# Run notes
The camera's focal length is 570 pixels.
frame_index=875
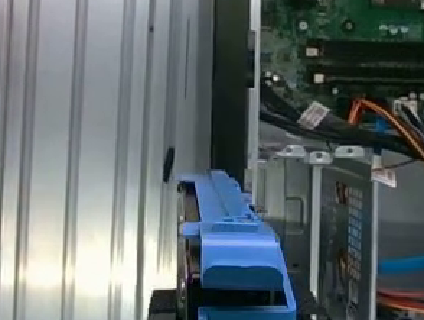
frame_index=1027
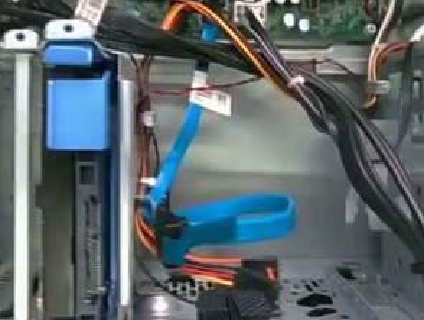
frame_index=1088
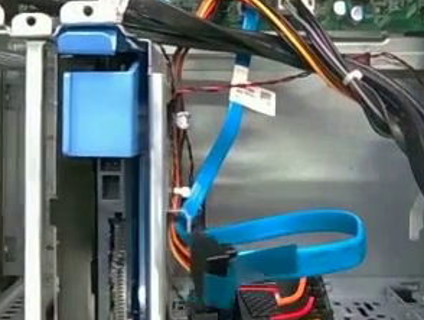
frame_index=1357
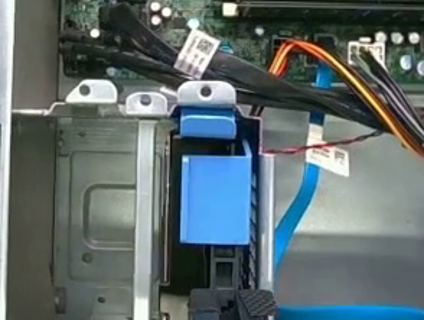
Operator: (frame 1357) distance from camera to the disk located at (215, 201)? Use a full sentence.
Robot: From where the picture was taken, the disk located at (215, 201) is about 0.172 m away.
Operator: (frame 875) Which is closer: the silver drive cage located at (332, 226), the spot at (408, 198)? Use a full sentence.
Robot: Of the spot at (408, 198) and the silver drive cage located at (332, 226), the one nearer the lens is the silver drive cage located at (332, 226).
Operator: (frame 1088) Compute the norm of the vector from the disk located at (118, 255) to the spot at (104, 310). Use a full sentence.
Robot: In the real scene, the disk located at (118, 255) and the spot at (104, 310) are separated by 0.017 m, point to point.
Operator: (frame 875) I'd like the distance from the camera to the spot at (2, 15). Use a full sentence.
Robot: The distance between the lens and the spot at (2, 15) is 0.465 m.
